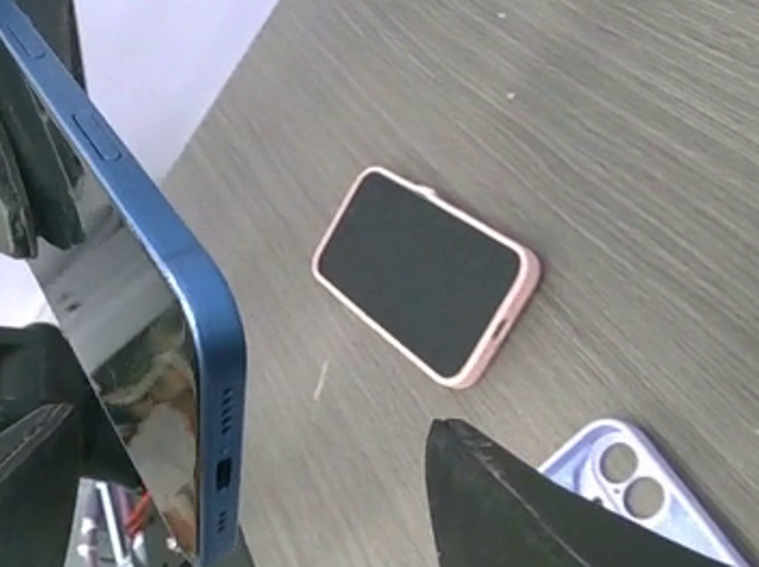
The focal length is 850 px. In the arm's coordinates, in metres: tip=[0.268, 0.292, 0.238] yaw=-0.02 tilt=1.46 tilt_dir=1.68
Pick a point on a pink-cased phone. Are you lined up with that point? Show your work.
Pink-cased phone: pixel (512, 260)
Going straight down, the gripper lands at: (249, 431)
Offset right in the image ≈ -0.062 m, after correcting for the viewing angle (in raw pixels, the point is right of the landing spot)
Offset up in the image ≈ 0.162 m
Image right, in the arm's axes = (cos(yaw), sin(yaw)) = (cos(-0.02), sin(-0.02)) = (1.000, -0.020)
Image up, in the arm's axes = (-sin(yaw), cos(yaw)) = (0.020, 1.000)
Move = offset right × image right + offset up × image up = -0.062 × (1.000, -0.020) + 0.162 × (0.020, 1.000) = (-0.059, 0.163) m
Goal = tip + move = (0.268, 0.292) + (-0.059, 0.163) = (0.209, 0.455) m
Length of the move = √((-0.059)² + 0.163²) = 0.173 m
Lined up (within 0.02 m)? 0.173 ≥ 0.02, so no
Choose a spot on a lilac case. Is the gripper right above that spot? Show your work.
Lilac case: pixel (590, 475)
Going straight down, the gripper lands at: (249, 431)
Offset right in the image ≈ -0.052 m, after correcting for the viewing angle (in raw pixels, the point is right of the landing spot)
Offset up in the image ≈ 0.059 m, after correcting for the viewing angle (in raw pixels, the point is below the landing spot)
Image right, in the arm's axes = (cos(yaw), sin(yaw)) = (cos(-0.02), sin(-0.02)) = (1.000, -0.020)
Image up, in the arm's axes = (-sin(yaw), cos(yaw)) = (0.020, 1.000)
Move = offset right × image right + offset up × image up = -0.052 × (1.000, -0.020) + 0.059 × (0.020, 1.000) = (-0.051, 0.060) m
Goal = tip + move = (0.268, 0.292) + (-0.051, 0.060) = (0.217, 0.352) m
Length of the move = √((-0.051)² + 0.060²) = 0.079 m
Lined up (within 0.02 m)? 0.079 ≥ 0.02, so no
